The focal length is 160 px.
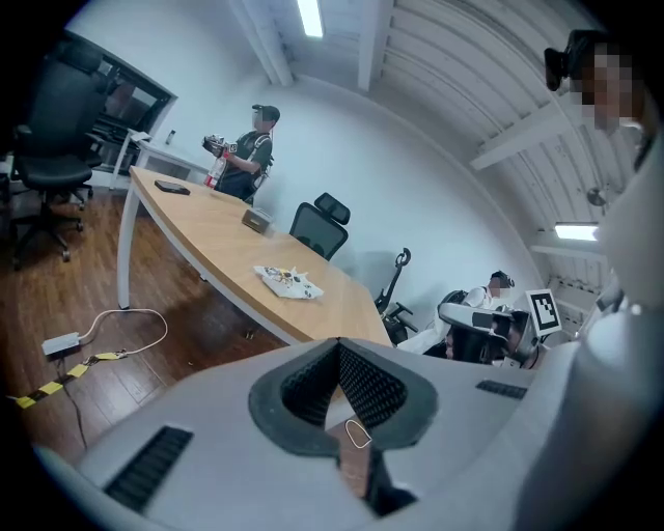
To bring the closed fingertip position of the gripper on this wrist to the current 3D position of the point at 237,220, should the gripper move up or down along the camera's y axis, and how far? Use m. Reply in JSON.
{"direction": "up", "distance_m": 0.245}

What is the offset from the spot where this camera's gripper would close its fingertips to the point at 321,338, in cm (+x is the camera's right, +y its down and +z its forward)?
(-3.8, 10.7, 20.3)

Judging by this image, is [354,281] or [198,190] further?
[354,281]

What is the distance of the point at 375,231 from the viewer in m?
1.811

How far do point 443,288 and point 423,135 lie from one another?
201.3 centimetres

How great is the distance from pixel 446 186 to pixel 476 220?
65.7cm

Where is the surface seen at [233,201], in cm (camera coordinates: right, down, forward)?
(-65.0, -39.7, 86.8)

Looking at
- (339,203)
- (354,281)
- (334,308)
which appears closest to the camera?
(334,308)

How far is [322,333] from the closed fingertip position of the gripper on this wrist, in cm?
24.7

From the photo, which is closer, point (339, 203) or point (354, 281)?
point (354, 281)

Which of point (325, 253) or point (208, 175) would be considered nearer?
point (208, 175)

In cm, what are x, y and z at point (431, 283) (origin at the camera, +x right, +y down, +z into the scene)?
(126.1, 27.0, 186.4)

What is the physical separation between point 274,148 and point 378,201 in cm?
149.6

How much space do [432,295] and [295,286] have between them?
207.6 cm

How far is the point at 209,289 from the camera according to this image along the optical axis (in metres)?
1.104

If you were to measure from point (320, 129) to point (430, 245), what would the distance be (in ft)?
6.673

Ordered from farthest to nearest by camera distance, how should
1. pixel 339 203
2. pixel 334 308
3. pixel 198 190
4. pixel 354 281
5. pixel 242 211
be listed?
pixel 339 203 → pixel 354 281 → pixel 242 211 → pixel 198 190 → pixel 334 308

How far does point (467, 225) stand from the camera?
1707mm

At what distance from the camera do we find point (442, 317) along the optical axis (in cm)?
18.9

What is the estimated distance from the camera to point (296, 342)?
0.305 metres

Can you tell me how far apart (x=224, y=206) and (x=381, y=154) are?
1.813 meters

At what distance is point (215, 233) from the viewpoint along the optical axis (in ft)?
1.294

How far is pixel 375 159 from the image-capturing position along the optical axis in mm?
1655

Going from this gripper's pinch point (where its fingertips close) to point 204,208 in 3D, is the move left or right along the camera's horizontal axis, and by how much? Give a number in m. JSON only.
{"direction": "left", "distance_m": 0.509}

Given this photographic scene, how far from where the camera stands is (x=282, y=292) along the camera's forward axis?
35.7cm

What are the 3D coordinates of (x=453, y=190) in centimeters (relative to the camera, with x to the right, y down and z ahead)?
(154.4, -95.1, 164.2)

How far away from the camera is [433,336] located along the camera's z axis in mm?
196
